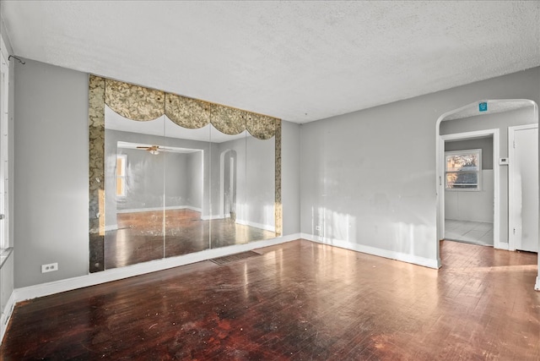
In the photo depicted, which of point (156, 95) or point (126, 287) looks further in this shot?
point (156, 95)

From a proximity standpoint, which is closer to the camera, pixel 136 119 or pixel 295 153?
pixel 136 119

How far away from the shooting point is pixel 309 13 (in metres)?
2.08

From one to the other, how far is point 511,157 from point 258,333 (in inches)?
215

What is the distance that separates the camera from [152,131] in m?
3.78

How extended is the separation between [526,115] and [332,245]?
422 cm

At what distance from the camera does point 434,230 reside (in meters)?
3.88

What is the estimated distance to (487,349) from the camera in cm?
198

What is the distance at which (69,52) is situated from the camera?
107 inches

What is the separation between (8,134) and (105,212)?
1.27 metres

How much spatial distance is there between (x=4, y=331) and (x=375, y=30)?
4167 millimetres

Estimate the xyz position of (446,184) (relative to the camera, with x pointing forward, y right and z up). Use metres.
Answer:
(8.09, 5.57, -0.13)

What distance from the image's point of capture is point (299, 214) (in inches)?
233

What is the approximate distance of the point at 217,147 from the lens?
4516 mm

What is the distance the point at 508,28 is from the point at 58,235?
5.06m

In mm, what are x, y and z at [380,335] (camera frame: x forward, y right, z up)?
(2186, 937, -1314)

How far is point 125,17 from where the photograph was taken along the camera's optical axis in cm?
212

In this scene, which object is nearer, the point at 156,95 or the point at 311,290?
the point at 311,290

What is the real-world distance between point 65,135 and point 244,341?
10.1ft

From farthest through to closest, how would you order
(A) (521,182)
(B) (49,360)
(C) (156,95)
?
(A) (521,182) > (C) (156,95) > (B) (49,360)

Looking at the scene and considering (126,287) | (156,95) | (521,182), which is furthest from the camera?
(521,182)

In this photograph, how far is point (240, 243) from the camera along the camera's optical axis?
4.84 m

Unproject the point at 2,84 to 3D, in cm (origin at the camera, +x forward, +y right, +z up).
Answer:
(246, -257, 92)
